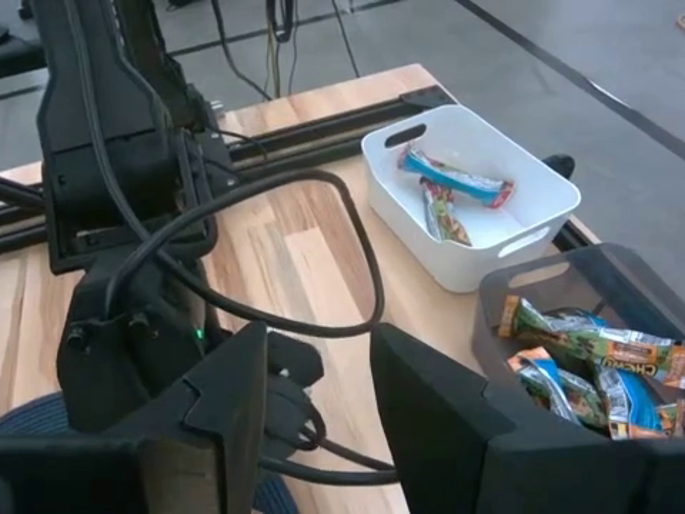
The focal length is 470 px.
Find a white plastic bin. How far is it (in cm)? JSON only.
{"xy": [541, 200], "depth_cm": 46.8}
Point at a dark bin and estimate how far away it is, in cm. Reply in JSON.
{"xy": [598, 279], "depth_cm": 40.8}
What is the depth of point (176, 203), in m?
0.246
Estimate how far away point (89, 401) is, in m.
0.187
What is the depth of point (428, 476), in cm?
7.6
